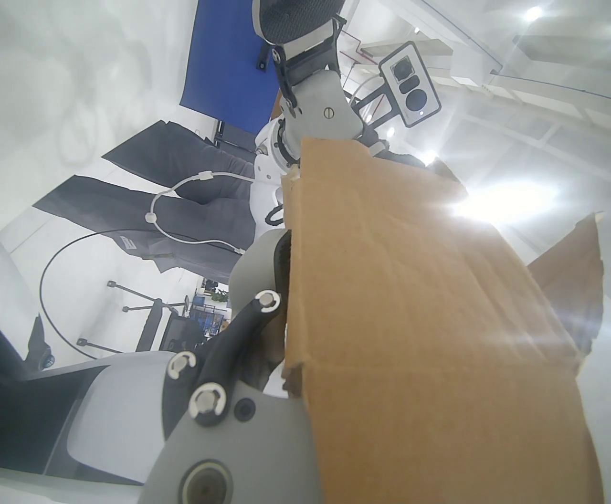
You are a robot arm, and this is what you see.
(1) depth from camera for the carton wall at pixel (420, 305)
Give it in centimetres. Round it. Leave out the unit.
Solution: 7
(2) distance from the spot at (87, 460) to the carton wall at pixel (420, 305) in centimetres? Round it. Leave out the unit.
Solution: 48
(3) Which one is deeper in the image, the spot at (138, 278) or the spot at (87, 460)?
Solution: spot at (138, 278)
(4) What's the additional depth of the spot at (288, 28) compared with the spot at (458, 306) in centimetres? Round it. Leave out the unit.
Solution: 6
